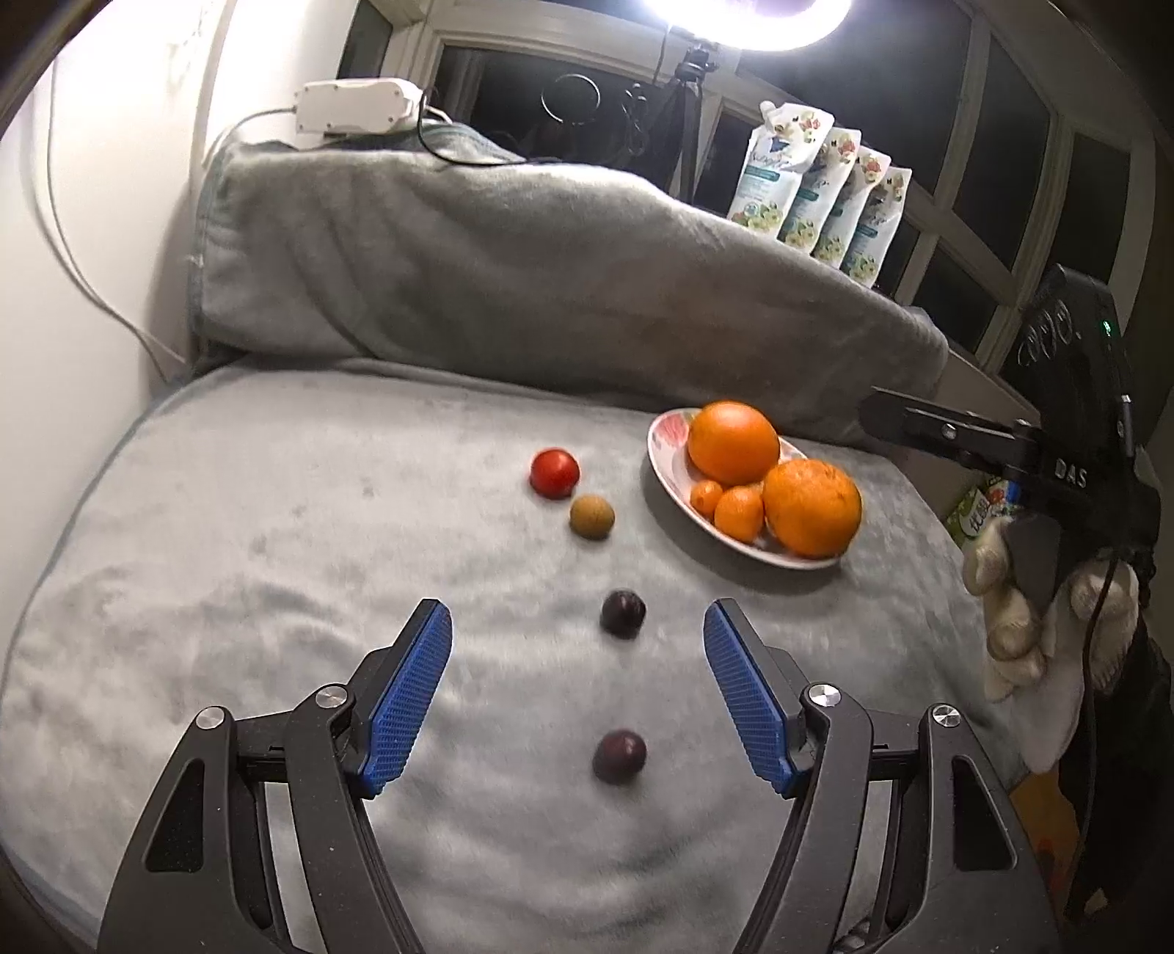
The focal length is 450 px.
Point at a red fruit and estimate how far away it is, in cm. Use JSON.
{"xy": [552, 472], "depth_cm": 28.9}
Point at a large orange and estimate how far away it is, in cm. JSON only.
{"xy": [808, 498], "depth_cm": 26.0}
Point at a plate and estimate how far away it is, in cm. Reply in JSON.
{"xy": [662, 459], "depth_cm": 32.5}
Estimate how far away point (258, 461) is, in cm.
24.8
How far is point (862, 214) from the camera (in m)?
0.494
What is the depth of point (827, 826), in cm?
4.2
